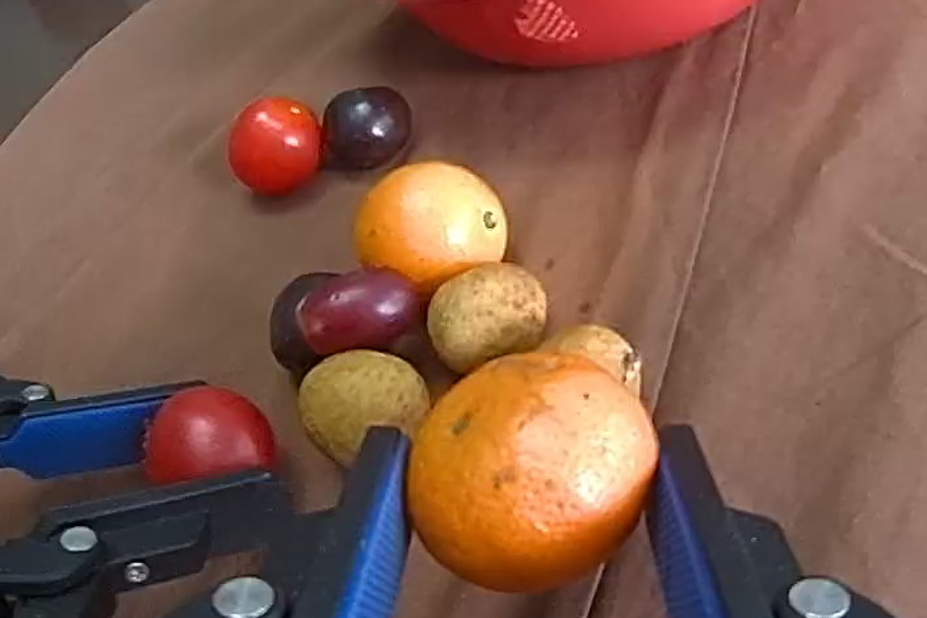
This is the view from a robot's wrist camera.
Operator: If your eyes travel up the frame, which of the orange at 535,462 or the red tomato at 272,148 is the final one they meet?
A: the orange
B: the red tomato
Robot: B
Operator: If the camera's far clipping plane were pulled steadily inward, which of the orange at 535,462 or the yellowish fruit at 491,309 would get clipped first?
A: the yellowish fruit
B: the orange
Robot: A
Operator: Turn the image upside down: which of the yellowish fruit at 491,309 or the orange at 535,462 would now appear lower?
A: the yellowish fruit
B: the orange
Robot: A
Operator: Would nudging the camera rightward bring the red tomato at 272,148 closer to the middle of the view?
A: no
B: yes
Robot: A
